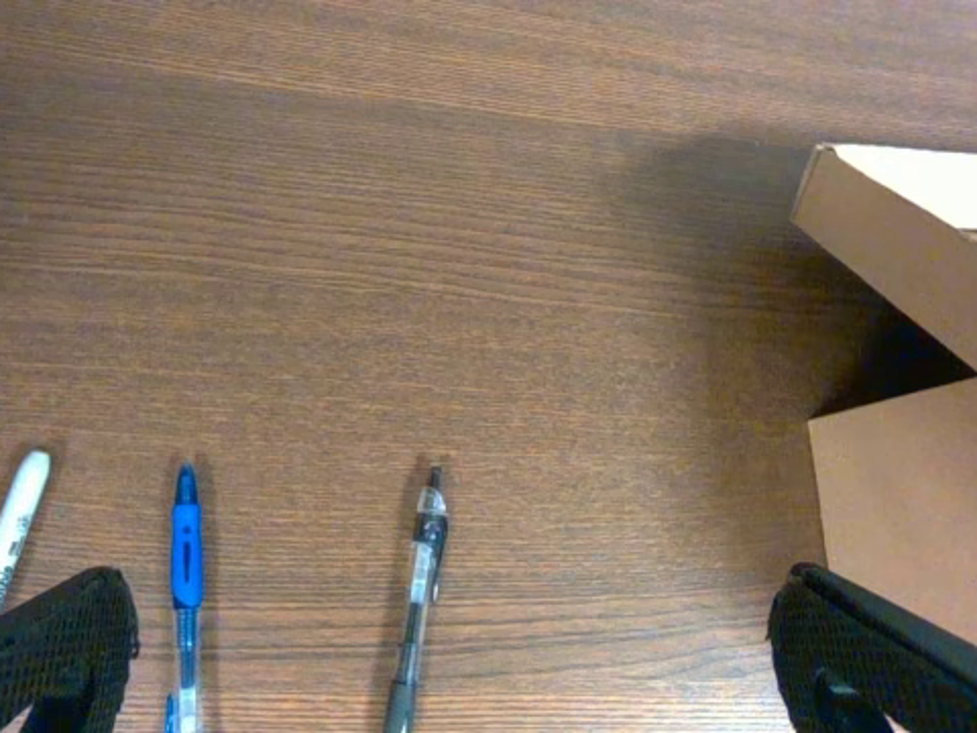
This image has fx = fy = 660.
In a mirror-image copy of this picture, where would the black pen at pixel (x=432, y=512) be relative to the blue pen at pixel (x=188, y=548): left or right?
left
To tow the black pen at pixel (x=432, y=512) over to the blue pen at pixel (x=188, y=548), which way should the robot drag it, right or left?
left
